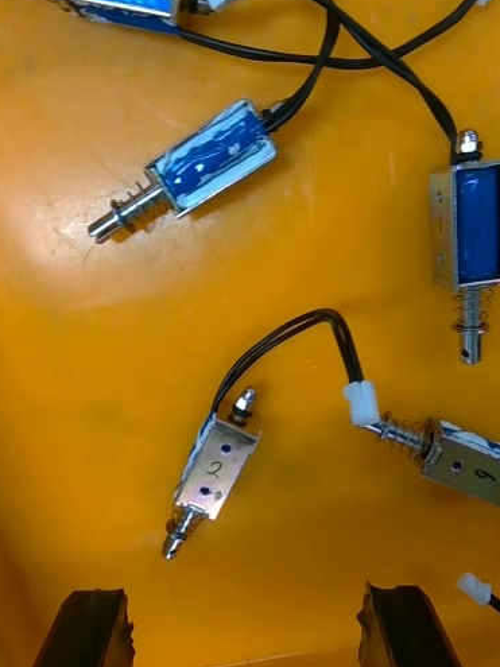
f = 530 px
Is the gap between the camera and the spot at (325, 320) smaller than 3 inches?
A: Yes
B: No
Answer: B
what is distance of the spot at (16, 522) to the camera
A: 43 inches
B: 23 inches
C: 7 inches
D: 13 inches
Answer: C
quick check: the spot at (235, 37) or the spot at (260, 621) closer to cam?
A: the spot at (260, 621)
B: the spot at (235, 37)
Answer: B
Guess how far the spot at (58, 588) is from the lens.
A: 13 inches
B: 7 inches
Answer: B
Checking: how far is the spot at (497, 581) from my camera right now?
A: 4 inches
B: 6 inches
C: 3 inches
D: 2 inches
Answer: B
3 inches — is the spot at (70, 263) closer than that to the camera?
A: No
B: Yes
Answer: A
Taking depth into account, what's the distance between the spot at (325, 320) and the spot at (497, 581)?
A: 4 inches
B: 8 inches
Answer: A
